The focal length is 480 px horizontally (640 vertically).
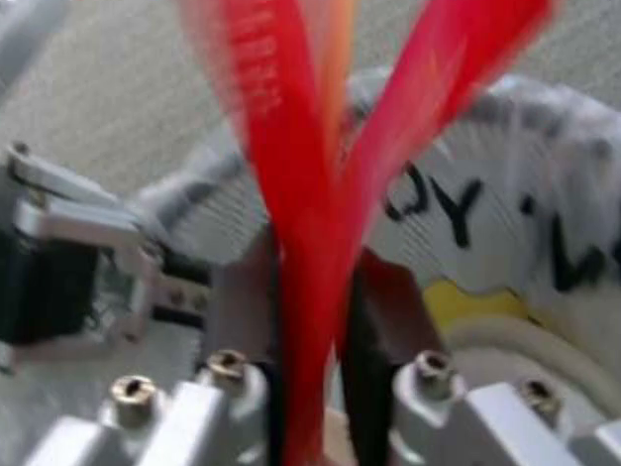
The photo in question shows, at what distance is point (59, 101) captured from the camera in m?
0.996

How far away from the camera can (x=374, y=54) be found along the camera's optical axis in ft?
2.855

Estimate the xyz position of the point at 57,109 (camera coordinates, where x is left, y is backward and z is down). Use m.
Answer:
(0.532, -0.974, -0.195)

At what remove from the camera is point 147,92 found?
94.5 cm

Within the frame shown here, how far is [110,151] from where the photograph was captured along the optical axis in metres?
0.848

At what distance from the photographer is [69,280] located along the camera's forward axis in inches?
5.70

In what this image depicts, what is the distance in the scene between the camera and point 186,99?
2.958 feet

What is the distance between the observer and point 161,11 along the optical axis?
1.147 meters

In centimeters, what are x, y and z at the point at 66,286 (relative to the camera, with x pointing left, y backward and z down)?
(7.7, -14.5, 1.2)

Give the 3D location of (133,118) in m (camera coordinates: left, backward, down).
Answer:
(0.340, -0.900, -0.164)

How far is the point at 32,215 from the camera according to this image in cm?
13.1

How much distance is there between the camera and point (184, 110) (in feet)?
2.903
